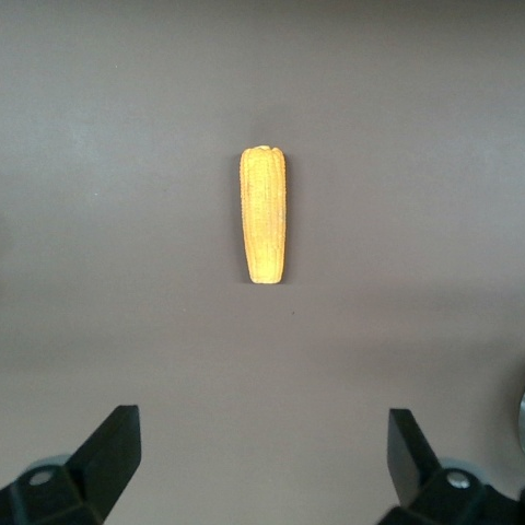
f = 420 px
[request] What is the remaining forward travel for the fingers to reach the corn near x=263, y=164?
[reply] 31.4 cm
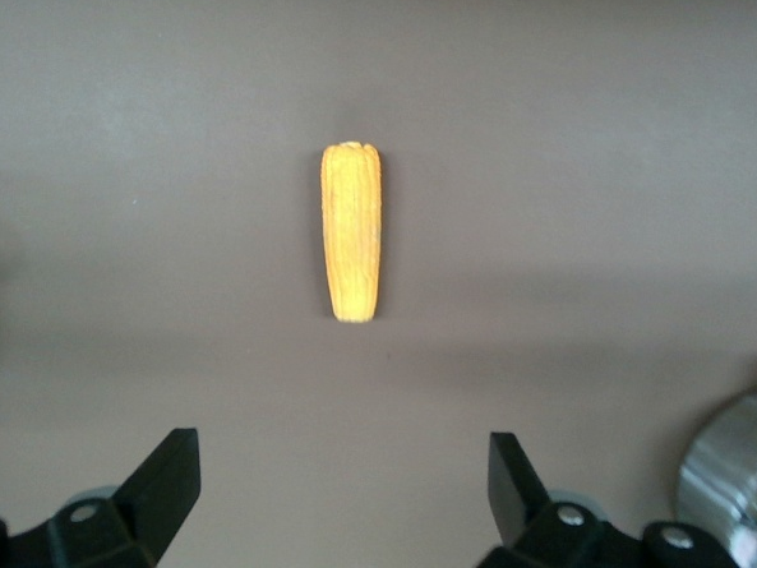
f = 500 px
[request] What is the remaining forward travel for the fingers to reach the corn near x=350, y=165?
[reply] 25.7 cm
